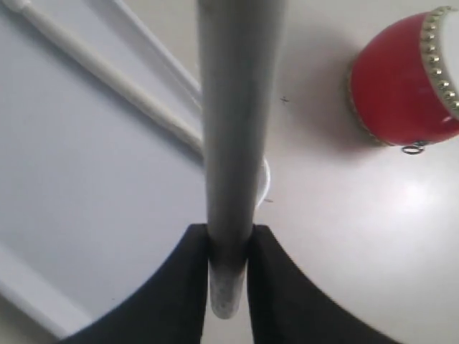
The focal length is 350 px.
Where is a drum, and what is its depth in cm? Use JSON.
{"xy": [409, 79], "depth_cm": 32.5}
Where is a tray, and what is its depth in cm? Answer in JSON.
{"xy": [87, 216], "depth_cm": 24.3}
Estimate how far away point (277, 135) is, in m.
0.344
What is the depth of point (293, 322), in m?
0.065
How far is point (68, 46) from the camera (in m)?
0.265
